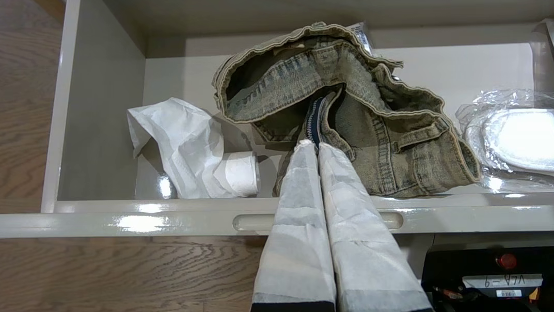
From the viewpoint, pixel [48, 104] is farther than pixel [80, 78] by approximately 60.5 centimetres.
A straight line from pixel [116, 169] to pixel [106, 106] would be 8.2 centimetres long.
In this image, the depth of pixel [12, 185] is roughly 93.6 centimetres.
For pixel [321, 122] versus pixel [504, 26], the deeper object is pixel [504, 26].
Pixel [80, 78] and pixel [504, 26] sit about 56.9 centimetres from each other.
